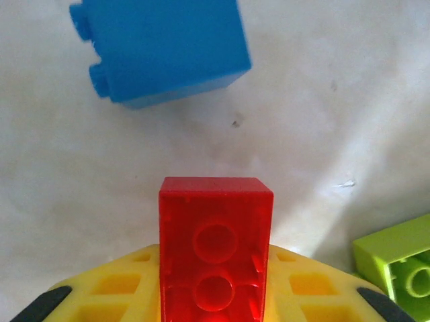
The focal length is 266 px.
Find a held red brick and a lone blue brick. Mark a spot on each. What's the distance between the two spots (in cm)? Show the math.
Held red brick: pixel (215, 241), depth ≈ 7.2 cm
Lone blue brick: pixel (161, 50), depth ≈ 6.8 cm
Gap in the image plane ≈ 5.3 cm
Depth gap = 7.2 − 6.8 = 0.4 cm
Total distance = √(gap in the image plane² + depth gap²) = √(5.3² + 0.4²) = 5.3 cm
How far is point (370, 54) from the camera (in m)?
0.110
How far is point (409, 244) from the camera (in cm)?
10.4
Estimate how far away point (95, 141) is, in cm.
9.9
